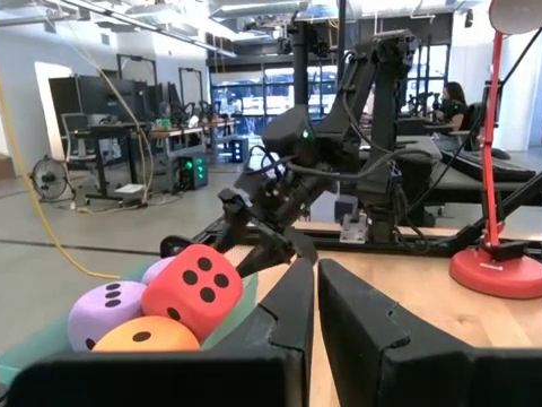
please estimate depth for point (330, 326)
A) 0.036 metres
B) 0.023 metres
C) 0.058 metres
D) 0.091 metres
D)
please estimate depth for point (73, 31)
A) 5.180 metres
B) 2.551 metres
A)
please estimate depth for point (352, 357)
A) 0.073 metres
B) 0.049 metres
A)
